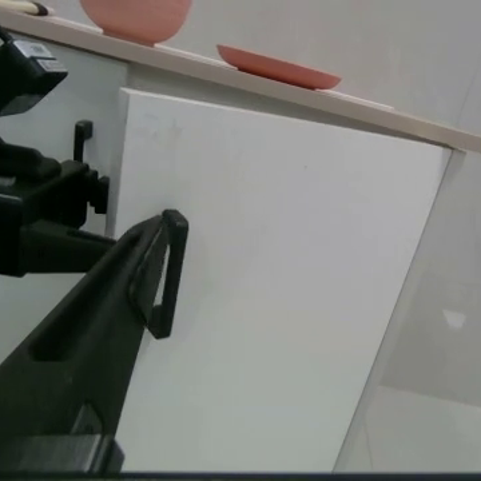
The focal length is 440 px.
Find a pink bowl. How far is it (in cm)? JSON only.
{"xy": [143, 22], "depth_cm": 53.4}
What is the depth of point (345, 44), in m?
1.02
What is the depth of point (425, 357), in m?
1.32
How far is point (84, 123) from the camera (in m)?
0.50
